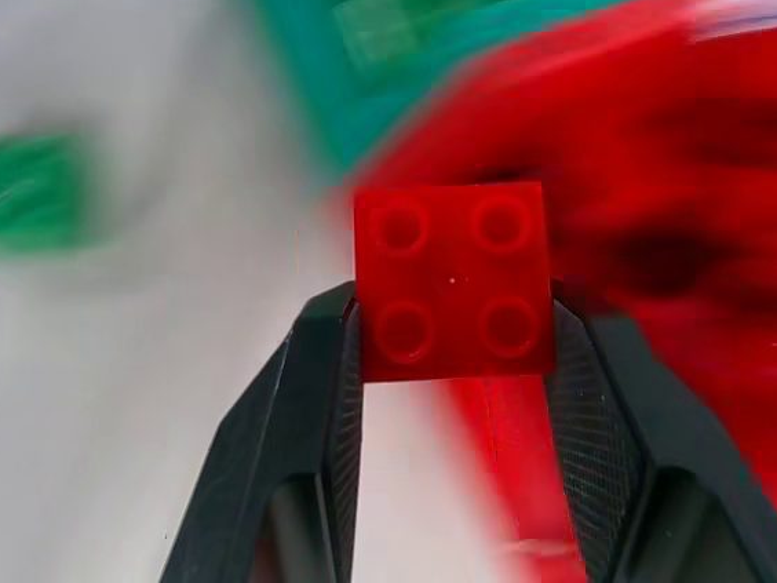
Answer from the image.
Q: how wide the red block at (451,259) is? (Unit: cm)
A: 3.0cm.
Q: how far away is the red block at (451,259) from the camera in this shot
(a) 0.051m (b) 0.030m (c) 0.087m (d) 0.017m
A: c
